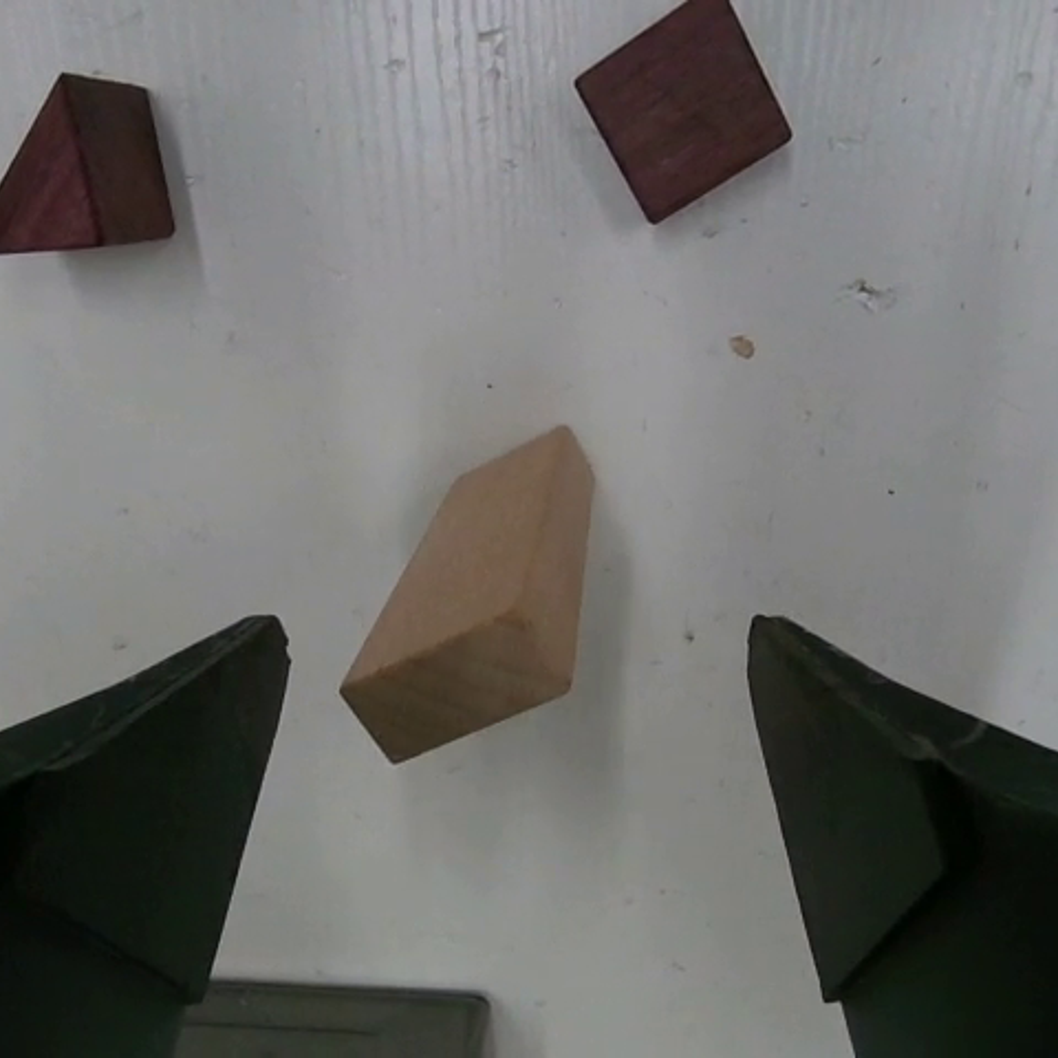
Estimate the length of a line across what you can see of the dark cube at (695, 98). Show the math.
Physical size ~ 2.9 cm
Edges: (609, 147), (757, 64)
Apparent size = sqrt((757 - 609)**2 + (147 - 64)**2) = 170 px
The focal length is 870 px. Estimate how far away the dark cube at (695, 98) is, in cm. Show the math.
Depth = focal length * physical size / apparent size = 870 * 2.9 / 170 = 14.8 cm
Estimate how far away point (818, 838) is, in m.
0.112
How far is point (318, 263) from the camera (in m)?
0.183
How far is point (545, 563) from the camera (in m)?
0.133
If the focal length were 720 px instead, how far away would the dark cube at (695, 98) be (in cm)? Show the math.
Depth = focal length * physical size / apparent size = 720 * 2.9 / 170 = 12.3 cm
